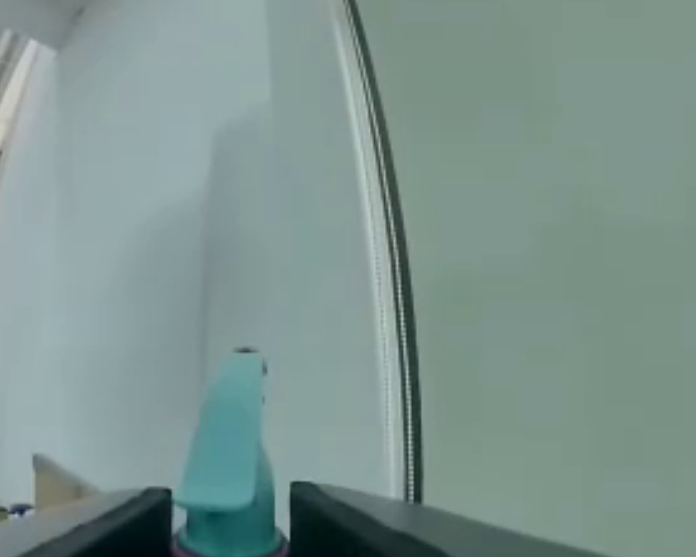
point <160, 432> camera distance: 15.9 inches
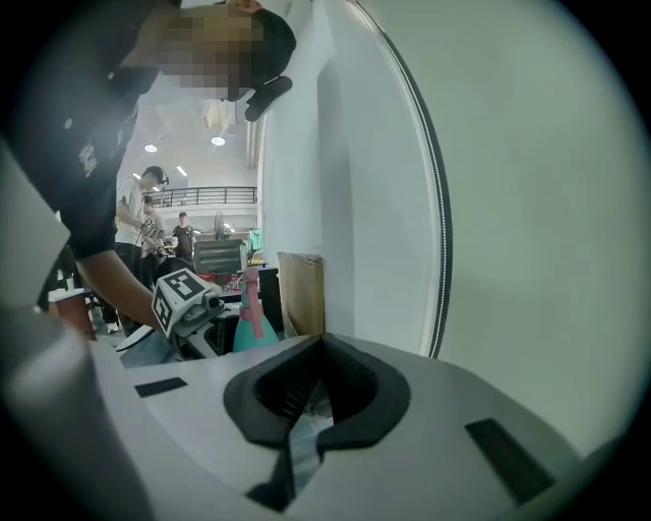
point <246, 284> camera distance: 6.7 inches
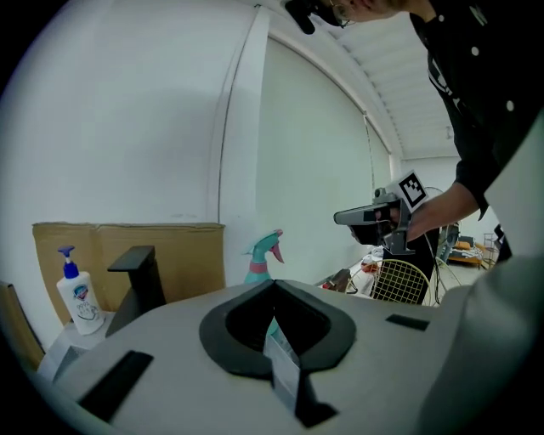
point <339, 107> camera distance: 39.3 inches
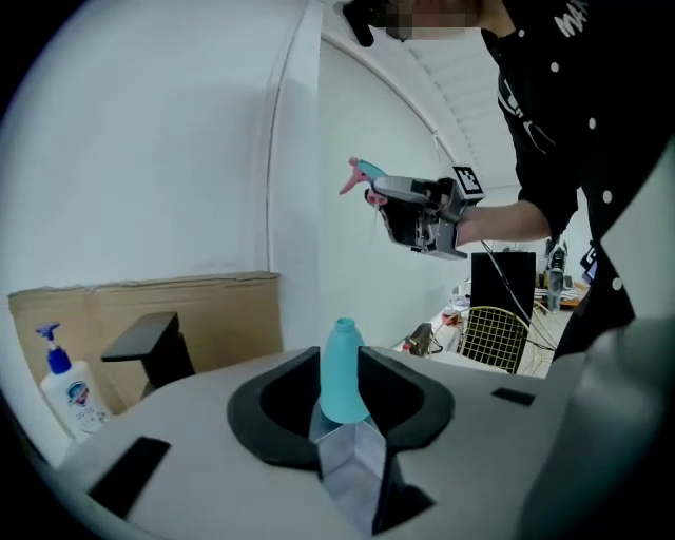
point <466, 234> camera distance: 8.6 inches
